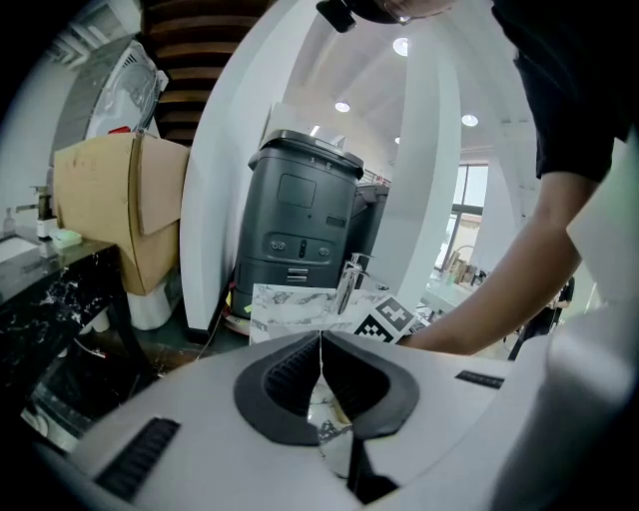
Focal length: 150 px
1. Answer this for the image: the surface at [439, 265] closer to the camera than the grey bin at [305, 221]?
No.
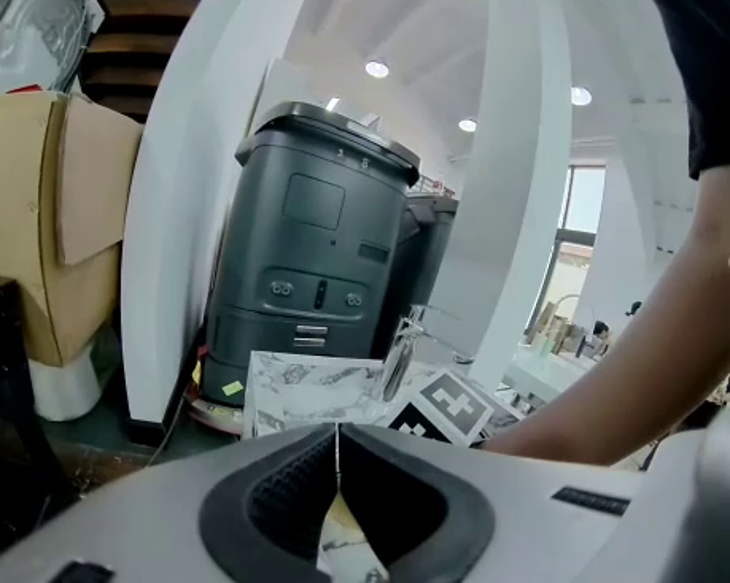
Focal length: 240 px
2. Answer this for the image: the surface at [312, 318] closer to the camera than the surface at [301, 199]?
No.
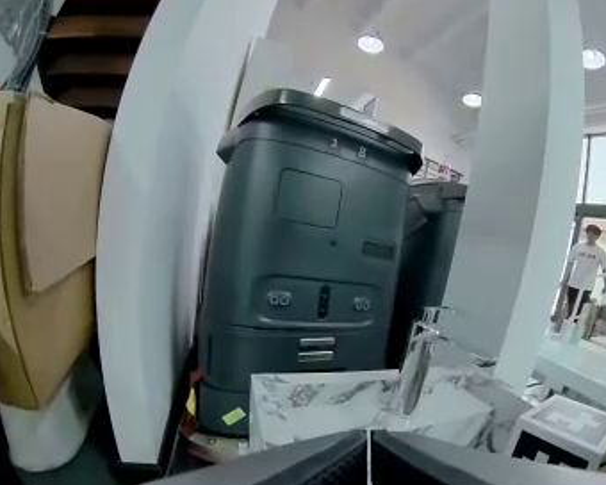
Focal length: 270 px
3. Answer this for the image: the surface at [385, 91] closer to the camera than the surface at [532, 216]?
No.
